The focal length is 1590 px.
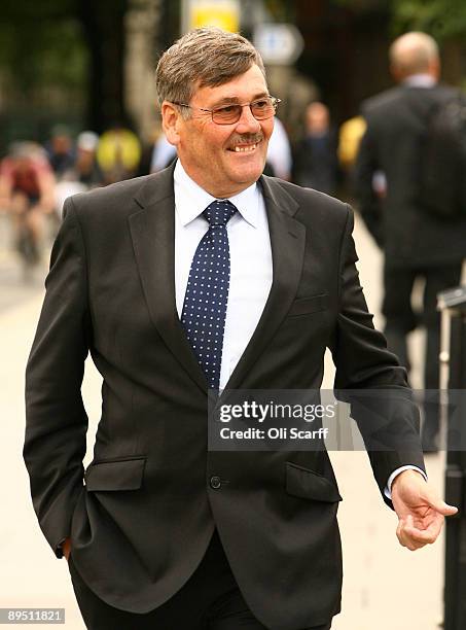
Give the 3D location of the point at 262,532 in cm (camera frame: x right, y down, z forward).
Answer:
(6, 42, 307)

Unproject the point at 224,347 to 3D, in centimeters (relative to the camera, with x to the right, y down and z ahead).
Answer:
(-2, 6, 312)

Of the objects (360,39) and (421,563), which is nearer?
(421,563)

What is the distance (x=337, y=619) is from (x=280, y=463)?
2397 mm

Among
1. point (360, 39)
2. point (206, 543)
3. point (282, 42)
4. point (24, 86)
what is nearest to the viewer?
point (206, 543)

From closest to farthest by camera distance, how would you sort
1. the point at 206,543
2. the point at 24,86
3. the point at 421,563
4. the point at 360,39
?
the point at 206,543, the point at 421,563, the point at 360,39, the point at 24,86

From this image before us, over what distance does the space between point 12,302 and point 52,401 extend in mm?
12891

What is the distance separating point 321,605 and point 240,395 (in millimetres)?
448

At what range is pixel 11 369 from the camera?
36.7 ft

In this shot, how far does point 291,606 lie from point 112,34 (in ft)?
134

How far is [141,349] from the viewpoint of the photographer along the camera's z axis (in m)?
3.08

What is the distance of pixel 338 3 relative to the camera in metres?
29.8

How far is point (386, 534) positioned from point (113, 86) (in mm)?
36540

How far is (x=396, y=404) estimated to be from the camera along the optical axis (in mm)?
3260

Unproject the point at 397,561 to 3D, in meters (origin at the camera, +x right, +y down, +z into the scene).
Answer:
(0.64, 0.95, 6.14)

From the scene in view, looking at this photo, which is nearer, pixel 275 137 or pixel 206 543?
pixel 206 543

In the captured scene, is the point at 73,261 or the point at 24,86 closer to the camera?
the point at 73,261

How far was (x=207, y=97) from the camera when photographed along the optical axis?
311 cm

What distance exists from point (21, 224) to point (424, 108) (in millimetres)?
11539

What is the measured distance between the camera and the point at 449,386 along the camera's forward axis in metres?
5.02

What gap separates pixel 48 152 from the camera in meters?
37.2

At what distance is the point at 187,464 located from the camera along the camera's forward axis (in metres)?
3.07

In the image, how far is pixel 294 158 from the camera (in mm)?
23172
